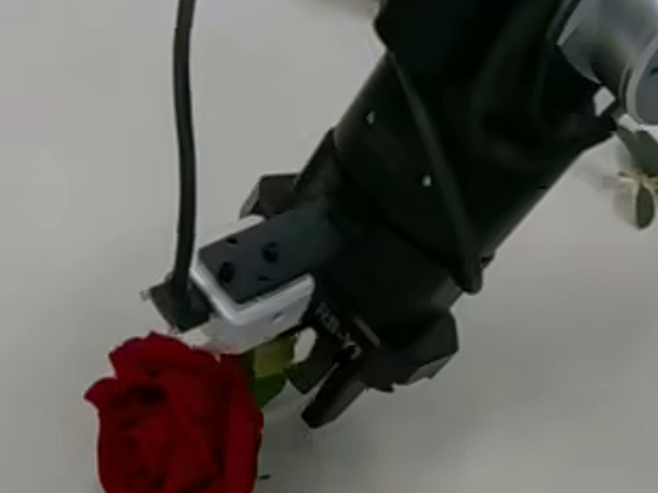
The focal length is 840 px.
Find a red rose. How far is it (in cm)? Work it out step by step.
Location: (166, 425)
Edge pixels: (100, 438), (260, 411)
Span in the image = √((260 − 100)² + (438 − 411)²) = 162 px
Physical span ≈ 7.0 cm
Depth = focal length × physical span / span in the image = 840 × 7.0 / 162 = 36.3 cm
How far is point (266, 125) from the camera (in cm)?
57.3
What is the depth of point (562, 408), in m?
0.519
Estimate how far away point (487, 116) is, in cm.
29.9
